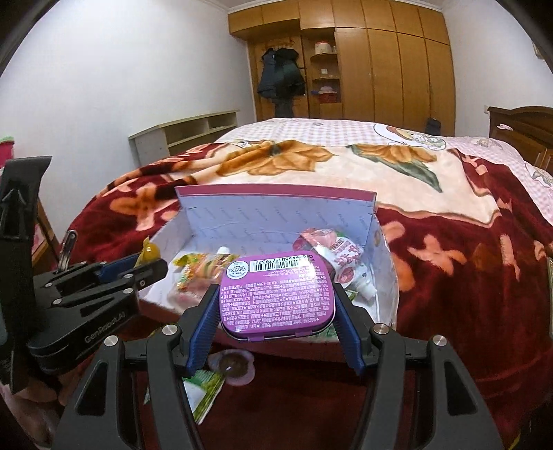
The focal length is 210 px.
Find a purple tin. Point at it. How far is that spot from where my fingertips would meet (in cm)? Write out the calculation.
Where the fingertips would meet: at (279, 291), depth ≈ 12.9 cm
Purple tin: at (276, 294), depth ≈ 10.1 cm
Forward = object depth - fingertip depth = 10.1 - 12.9 = -2.8 cm
Right of the fingertips ≈ -0.1 cm
Down from the fingertips ≈ -0.6 cm
Total distance = sqrt(forward^2 + right^2 + down^2) = sqrt((-2.8)^2 + (-0.1)^2 + (-0.6)^2) = 2.9 cm
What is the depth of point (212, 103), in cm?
209.1
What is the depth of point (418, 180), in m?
0.440
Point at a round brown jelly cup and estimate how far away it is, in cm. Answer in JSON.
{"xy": [231, 367], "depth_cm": 16.7}
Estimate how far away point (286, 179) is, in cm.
48.2
